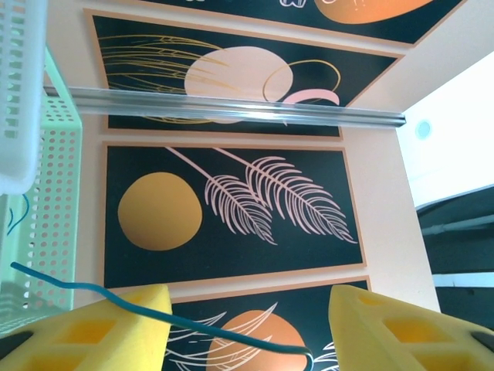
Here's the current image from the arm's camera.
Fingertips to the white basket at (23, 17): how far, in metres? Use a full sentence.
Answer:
The separation between the fingertips and the white basket at (23, 17) measures 0.324 metres.
